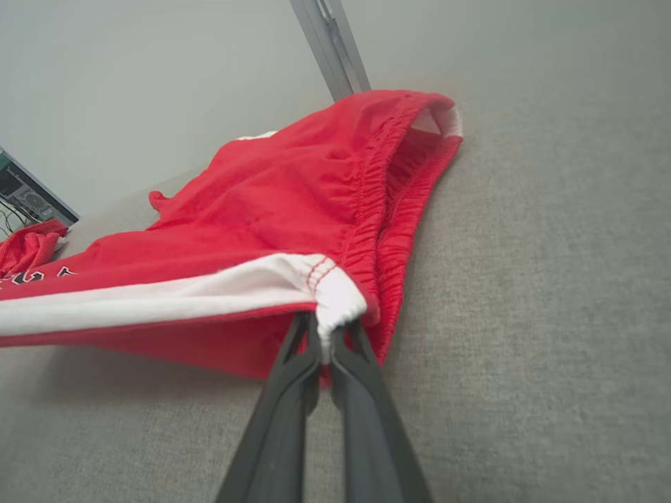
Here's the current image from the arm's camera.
Relative to the camera, the surface at (219, 230) sits at a depth of twenty-four centimetres.
From the lens, the surface at (520, 363) is about eleven centimetres away.
Along the camera's viewing axis, the surface at (467, 235) is sixteen centimetres out.
